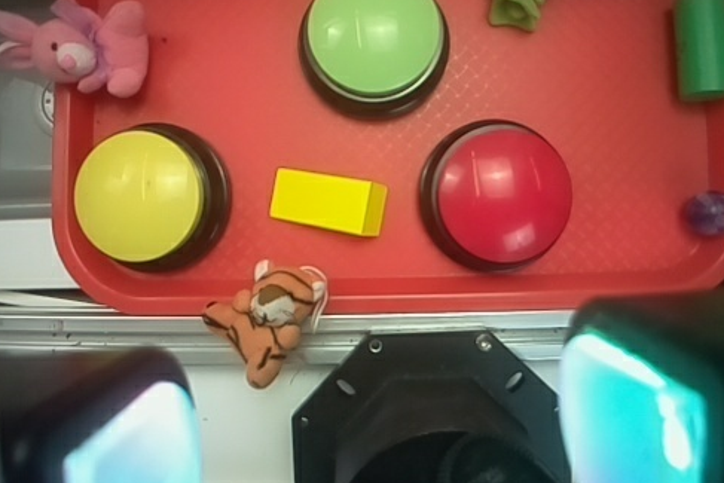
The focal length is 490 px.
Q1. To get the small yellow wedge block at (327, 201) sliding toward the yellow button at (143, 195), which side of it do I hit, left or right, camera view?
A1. right

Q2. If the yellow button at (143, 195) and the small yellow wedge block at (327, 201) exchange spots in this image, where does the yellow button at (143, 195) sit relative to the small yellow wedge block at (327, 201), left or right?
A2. right

